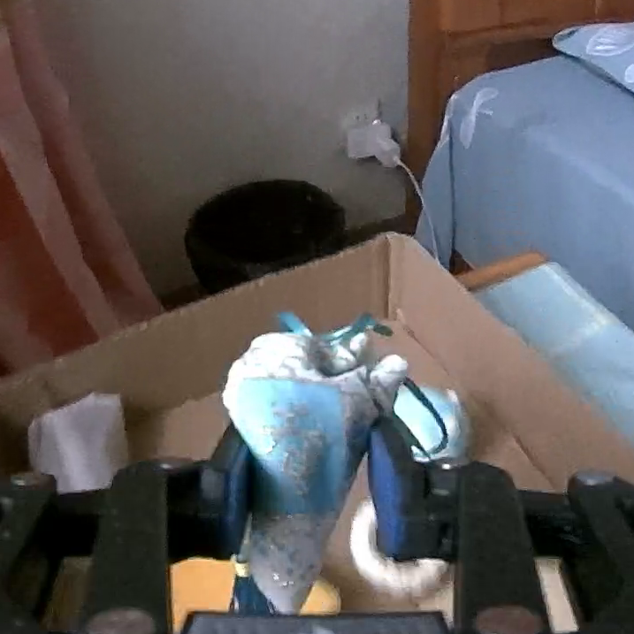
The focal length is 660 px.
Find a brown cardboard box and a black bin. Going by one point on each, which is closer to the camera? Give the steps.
Brown cardboard box: pixel (167, 367), depth ≈ 34.6 cm
Black bin: pixel (250, 231), depth ≈ 112.9 cm
Compare the depths: 34.6 < 112.9
Closer to the camera: brown cardboard box
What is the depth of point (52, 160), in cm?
69.1
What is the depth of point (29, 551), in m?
0.07
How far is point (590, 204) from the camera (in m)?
0.81
